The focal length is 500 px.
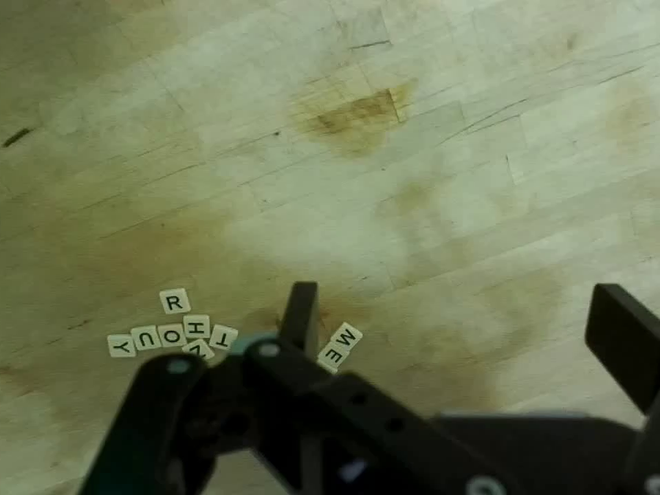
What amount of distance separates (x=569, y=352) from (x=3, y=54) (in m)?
0.447

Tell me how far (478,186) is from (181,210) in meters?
0.207

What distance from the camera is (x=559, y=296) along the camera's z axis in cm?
37.8

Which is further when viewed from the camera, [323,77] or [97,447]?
[97,447]

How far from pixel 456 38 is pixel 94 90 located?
0.746 ft

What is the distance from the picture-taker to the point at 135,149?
1.110 ft

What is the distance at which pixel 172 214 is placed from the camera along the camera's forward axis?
1.166ft

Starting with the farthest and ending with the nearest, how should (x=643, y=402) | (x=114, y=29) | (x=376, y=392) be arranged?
(x=114, y=29)
(x=643, y=402)
(x=376, y=392)

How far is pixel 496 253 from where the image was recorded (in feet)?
1.196

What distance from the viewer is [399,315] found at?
15.18 inches

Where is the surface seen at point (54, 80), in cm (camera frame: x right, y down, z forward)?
(-17.0, -10.3, 32.2)

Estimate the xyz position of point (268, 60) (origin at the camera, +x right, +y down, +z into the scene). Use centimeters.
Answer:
(-3.8, -11.6, 31.6)

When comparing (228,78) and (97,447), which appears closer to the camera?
(228,78)

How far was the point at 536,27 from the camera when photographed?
1.002 ft

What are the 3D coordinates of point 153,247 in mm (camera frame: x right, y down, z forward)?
(-125, 0, 365)

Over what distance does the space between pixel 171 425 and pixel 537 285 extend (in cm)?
33.8

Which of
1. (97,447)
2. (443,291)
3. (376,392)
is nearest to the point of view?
(376,392)

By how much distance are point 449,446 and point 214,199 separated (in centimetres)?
29.9

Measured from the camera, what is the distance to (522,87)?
319mm

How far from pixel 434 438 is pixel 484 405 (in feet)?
1.227

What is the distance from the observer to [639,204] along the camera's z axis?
1.144 ft

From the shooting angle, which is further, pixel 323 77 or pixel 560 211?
pixel 560 211

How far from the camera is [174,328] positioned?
15.26 inches
